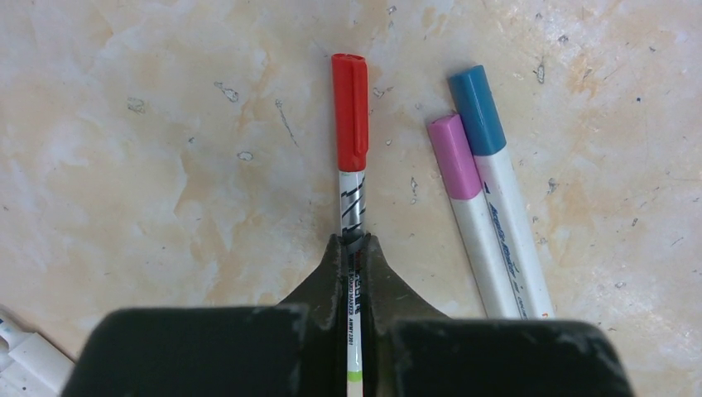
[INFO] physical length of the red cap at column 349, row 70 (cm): 4
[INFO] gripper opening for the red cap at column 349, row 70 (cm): 1
